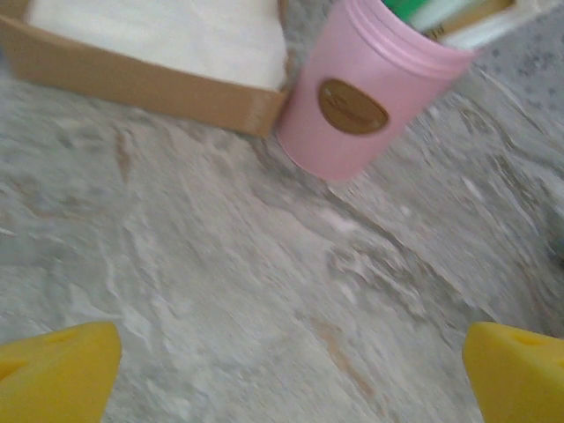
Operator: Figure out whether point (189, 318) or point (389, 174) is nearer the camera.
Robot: point (189, 318)
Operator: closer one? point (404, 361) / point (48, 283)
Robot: point (48, 283)
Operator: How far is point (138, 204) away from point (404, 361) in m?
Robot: 0.242 m
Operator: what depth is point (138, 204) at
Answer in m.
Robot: 0.257 m
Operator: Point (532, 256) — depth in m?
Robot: 0.390 m
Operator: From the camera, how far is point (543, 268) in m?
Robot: 0.387 m
